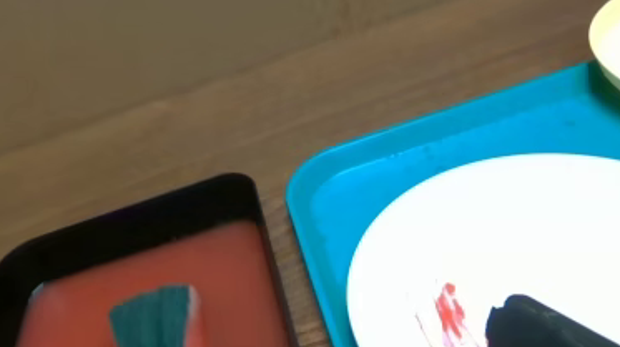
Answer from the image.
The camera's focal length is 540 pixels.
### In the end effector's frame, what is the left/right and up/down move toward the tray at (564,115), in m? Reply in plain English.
Aligning the claw with the tray at (564,115) in the tool frame takes 0.229 metres to the right and 0.083 metres down.

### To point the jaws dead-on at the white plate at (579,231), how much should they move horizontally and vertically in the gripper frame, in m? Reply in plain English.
Aligning the claw with the white plate at (579,231) in the gripper frame takes 0.183 metres to the right and 0.100 metres down.

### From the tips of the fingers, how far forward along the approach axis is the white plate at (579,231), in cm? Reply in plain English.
Depth-wise, along the approach, the white plate at (579,231) lies in front of the fingers by 15.8 centimetres.

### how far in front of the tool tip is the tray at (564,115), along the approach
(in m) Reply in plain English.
The forward offset of the tray at (564,115) from the gripper's fingertips along the approach axis is 0.265 metres.

